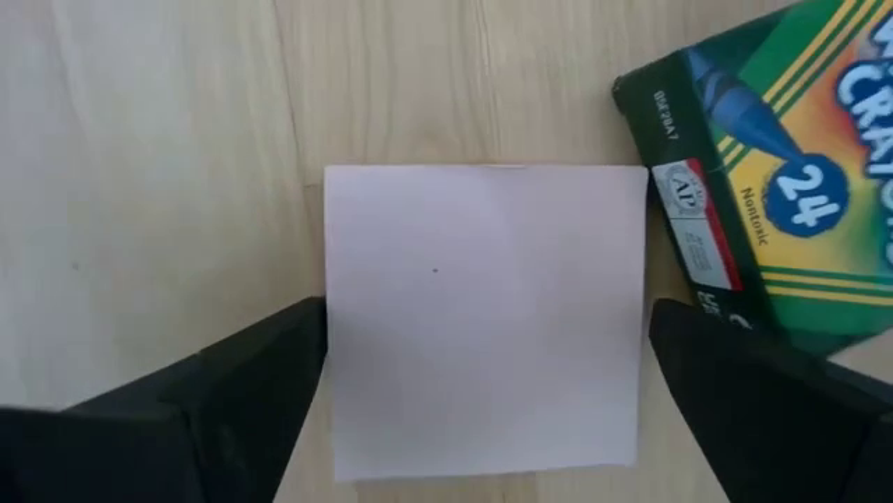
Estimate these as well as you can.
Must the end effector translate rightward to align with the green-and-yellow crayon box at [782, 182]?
yes
